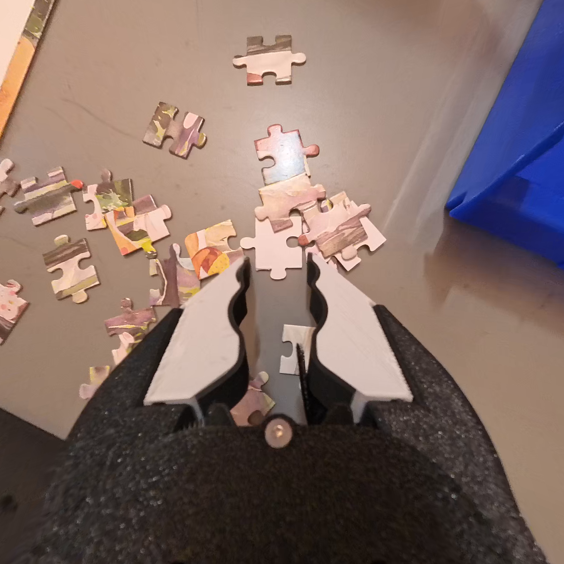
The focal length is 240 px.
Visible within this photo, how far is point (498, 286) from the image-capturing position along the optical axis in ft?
0.492

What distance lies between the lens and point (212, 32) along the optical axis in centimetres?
16.9

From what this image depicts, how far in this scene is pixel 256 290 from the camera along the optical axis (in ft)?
0.512

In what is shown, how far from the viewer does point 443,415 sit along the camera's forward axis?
58mm

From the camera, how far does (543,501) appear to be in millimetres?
140

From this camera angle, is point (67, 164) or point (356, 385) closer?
point (356, 385)

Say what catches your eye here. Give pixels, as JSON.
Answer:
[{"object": "blue bin", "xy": [519, 152]}]

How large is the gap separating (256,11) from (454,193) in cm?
18.6

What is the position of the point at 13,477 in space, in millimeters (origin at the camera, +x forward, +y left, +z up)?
(136, 154, -112)

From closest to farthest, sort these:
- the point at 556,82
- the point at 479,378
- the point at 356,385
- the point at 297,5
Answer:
1. the point at 356,385
2. the point at 556,82
3. the point at 479,378
4. the point at 297,5

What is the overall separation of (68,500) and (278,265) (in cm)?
12.9

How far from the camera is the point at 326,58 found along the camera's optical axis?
0.538 ft

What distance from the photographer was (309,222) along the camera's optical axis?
157 millimetres

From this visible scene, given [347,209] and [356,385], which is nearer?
[356,385]

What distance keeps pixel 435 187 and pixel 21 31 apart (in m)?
0.317

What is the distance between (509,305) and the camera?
0.149 meters

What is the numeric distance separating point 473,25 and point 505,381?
23.6 centimetres

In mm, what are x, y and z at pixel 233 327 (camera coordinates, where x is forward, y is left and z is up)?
(84, 17, -16)
